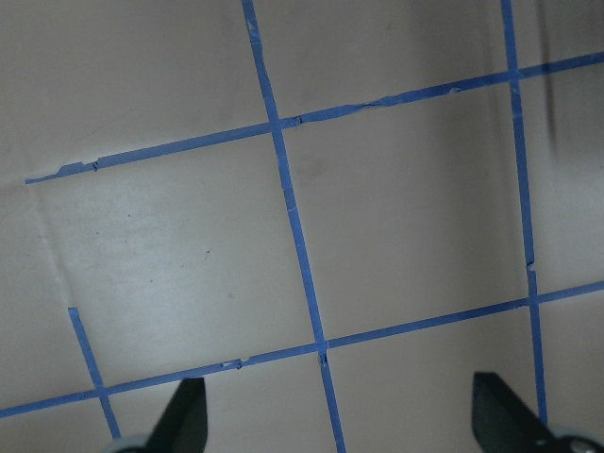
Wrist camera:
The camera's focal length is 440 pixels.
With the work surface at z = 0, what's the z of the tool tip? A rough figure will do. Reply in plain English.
The drop is 30 cm.
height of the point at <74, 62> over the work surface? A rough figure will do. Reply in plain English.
Its height is 0 cm.
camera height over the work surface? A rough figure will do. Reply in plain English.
The camera is at 44 cm.
